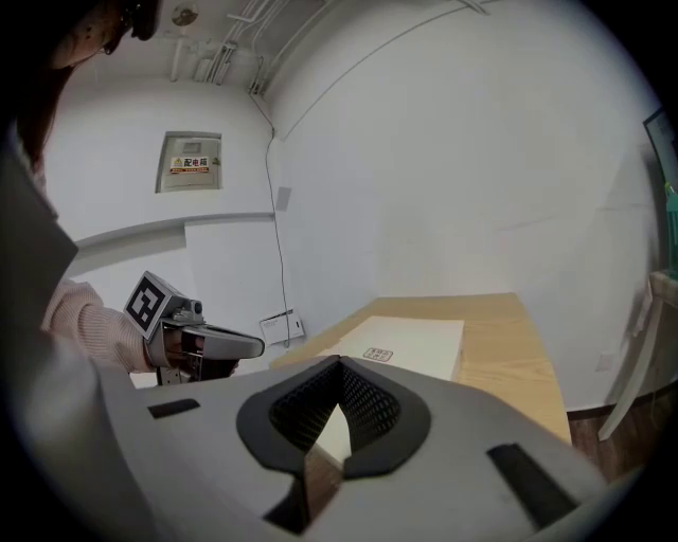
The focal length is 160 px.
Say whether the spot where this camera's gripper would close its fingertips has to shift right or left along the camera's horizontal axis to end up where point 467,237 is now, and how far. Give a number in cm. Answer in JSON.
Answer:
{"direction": "right", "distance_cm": 49.4}

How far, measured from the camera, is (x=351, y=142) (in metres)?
0.745

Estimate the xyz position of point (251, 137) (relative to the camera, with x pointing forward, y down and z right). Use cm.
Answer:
(109.1, -120.9, -78.0)

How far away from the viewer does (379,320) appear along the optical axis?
399mm

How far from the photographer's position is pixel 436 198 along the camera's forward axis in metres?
0.548

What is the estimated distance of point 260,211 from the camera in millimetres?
1130

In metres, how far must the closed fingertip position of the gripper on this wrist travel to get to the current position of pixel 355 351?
0.215

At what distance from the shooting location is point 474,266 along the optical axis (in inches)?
19.84

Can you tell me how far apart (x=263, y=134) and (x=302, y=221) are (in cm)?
101.9

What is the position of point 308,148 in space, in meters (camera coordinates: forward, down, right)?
(0.962, -0.863, -0.207)

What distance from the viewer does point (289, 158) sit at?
1119 millimetres

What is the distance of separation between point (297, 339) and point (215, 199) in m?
1.277

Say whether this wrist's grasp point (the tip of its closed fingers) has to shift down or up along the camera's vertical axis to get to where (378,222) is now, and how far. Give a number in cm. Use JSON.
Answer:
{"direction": "up", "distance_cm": 28.7}

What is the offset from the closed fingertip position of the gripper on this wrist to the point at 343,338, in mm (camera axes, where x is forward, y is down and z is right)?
(249, 103, 20)

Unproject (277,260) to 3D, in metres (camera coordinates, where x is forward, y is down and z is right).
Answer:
(1.260, -0.082, -0.498)

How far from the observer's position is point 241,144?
103.3 cm

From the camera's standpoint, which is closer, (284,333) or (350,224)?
(350,224)

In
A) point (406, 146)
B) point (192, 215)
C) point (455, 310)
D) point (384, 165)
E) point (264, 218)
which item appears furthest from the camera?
point (264, 218)

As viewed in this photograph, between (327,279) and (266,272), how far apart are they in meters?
0.508

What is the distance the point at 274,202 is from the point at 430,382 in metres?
1.400

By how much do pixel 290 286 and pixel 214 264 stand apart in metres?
0.621

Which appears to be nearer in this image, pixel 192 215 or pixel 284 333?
pixel 192 215

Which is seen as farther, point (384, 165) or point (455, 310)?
point (384, 165)

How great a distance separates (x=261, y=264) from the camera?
3.829 ft

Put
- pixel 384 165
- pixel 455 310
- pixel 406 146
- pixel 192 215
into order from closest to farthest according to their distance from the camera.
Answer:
pixel 455 310
pixel 406 146
pixel 384 165
pixel 192 215

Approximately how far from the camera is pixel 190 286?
82.4cm

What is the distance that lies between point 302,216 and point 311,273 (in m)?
0.427
